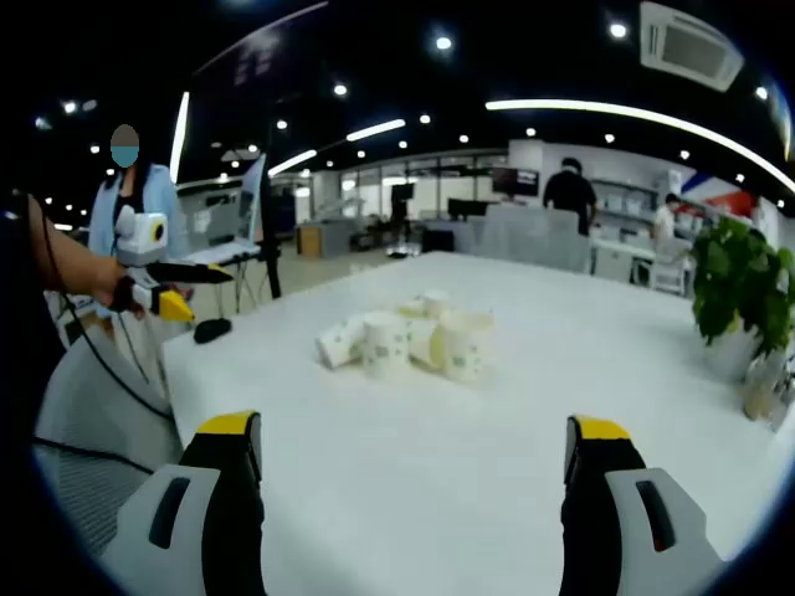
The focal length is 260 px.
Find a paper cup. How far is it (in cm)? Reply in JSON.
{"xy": [465, 329], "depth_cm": 31.7}
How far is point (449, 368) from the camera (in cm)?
34.5
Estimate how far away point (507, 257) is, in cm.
112.2
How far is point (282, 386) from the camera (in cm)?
32.2
